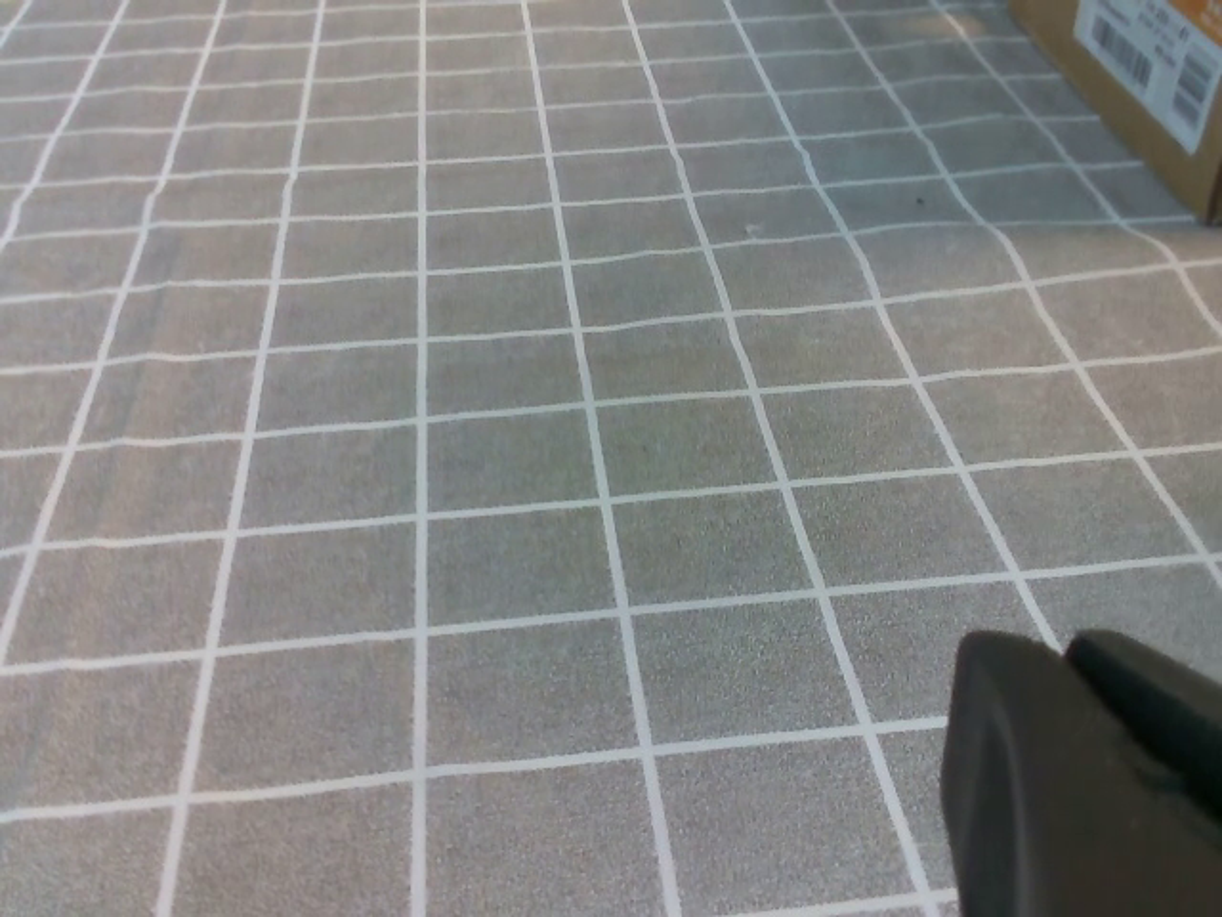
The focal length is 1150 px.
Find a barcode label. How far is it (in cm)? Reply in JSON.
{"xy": [1198, 75], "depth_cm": 38.4}
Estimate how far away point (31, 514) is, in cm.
30.0
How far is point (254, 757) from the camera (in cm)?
24.5
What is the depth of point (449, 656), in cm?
26.4
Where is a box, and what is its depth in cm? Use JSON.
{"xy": [1142, 58], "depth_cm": 41.8}
